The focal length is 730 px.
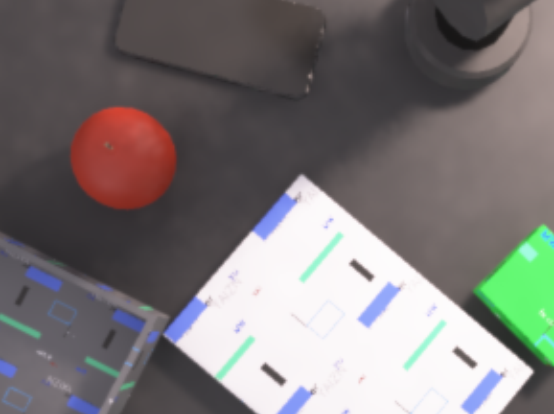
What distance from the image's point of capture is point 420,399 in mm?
542

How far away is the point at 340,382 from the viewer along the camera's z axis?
0.548m

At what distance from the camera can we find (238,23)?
0.606m

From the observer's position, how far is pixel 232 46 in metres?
0.603

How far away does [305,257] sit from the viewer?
56.5 cm

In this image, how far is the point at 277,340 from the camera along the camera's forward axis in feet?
1.827

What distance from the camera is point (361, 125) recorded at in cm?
59.6

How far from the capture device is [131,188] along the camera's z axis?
1.774 ft

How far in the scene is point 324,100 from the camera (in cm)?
60.1
